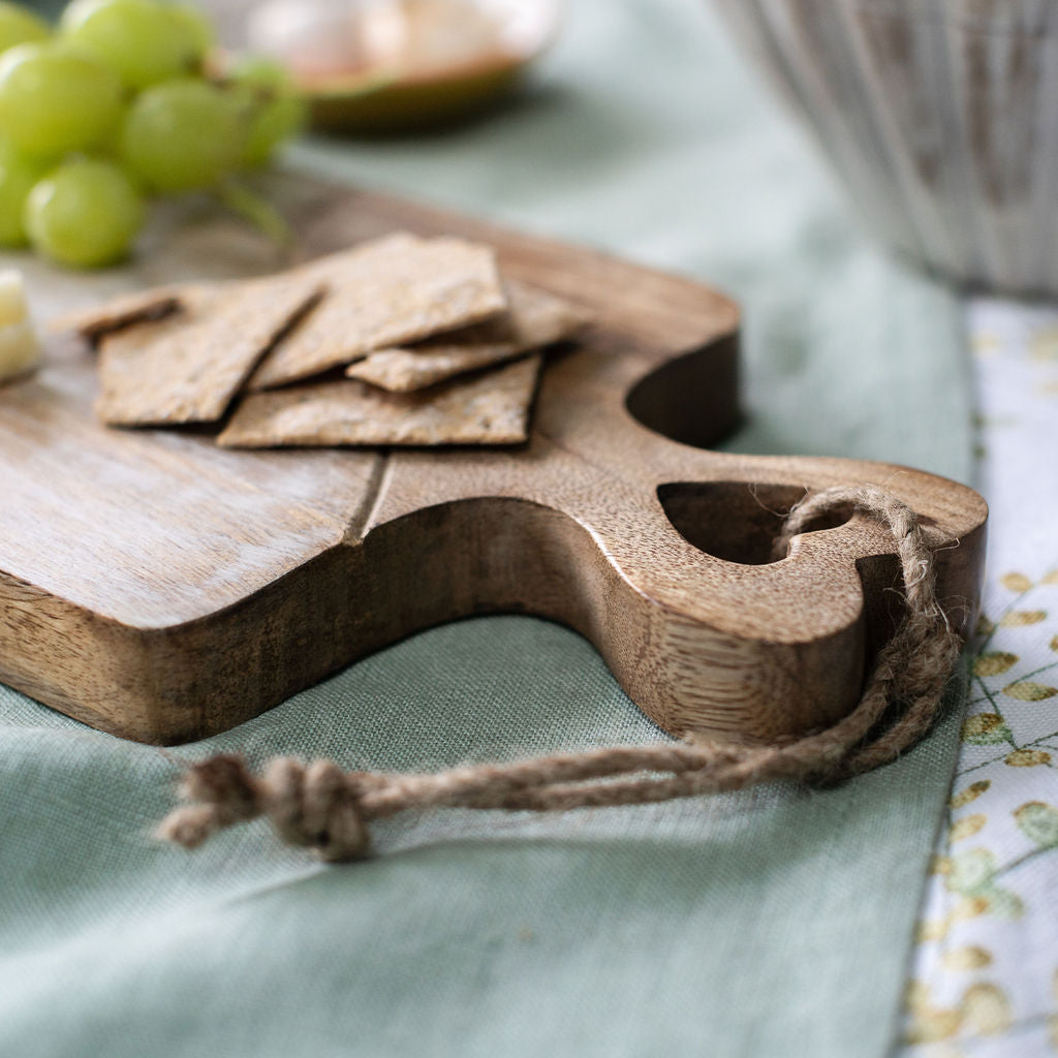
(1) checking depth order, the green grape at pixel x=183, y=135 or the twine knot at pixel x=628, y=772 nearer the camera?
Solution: the twine knot
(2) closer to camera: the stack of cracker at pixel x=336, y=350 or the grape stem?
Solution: the stack of cracker
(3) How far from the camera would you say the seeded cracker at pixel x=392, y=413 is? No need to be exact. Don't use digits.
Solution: thirty-five centimetres
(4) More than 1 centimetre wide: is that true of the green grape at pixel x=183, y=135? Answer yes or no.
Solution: yes
